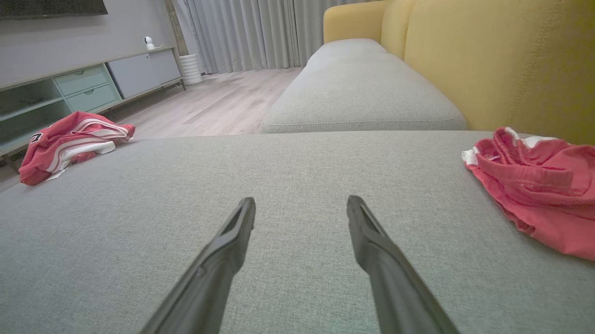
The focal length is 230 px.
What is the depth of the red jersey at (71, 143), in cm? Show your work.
True size ≈ 10.1 cm
Edges: (60, 119), (81, 162)
Size in the image = √((81 − 60)² + (162 − 119)²) = 48 px
Distance = focal length × true size ÷ size in the image = 230 × 10.1 ÷ 48 = 48.4 cm
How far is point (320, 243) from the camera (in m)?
0.217
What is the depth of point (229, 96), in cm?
239.9
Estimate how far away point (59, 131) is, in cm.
45.0
